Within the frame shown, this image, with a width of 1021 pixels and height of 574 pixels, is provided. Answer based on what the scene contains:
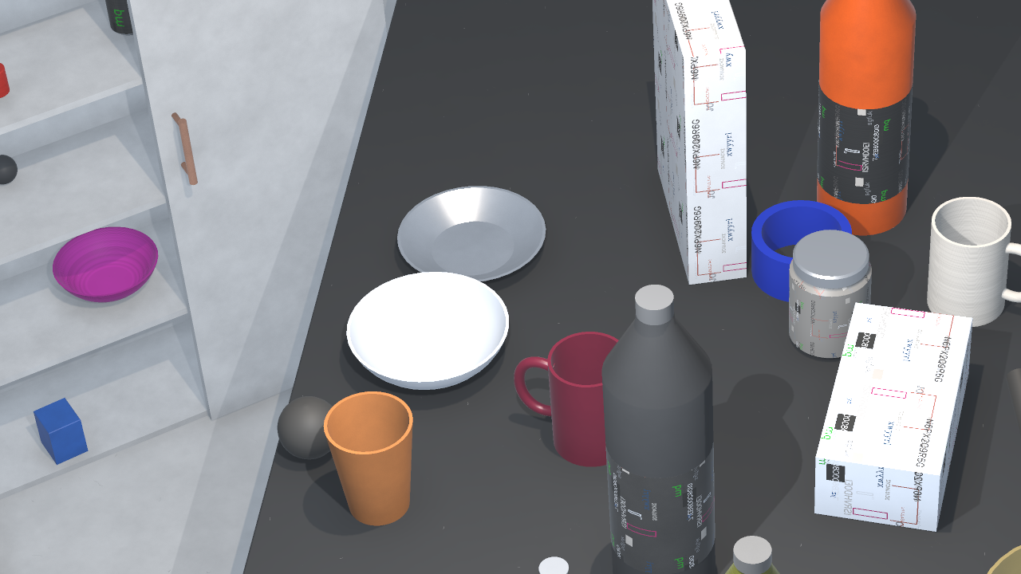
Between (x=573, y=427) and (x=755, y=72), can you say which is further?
(x=755, y=72)

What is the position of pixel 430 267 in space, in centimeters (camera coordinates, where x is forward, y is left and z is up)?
(252.4, 7.8, 1.9)

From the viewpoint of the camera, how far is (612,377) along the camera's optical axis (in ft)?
6.75

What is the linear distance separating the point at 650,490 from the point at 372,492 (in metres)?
0.28

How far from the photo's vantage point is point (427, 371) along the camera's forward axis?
7.954ft

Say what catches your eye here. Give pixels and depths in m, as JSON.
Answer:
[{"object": "cup", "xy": [372, 454], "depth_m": 2.212}, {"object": "bottle", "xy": [660, 444], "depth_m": 2.068}]

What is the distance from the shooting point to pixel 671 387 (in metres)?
2.04

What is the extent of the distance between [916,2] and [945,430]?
729 millimetres

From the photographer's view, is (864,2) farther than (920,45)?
No

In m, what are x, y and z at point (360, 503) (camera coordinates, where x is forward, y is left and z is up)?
(2.267, 0.130, -0.188)

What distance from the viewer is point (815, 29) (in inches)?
109.91

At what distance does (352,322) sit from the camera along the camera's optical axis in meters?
2.43

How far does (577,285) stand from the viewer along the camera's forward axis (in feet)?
8.22

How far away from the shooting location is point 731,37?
7.662 feet

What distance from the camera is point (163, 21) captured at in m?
3.28

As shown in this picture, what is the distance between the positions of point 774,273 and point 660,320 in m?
0.46

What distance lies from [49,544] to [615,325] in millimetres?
1357

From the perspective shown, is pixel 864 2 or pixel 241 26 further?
pixel 241 26
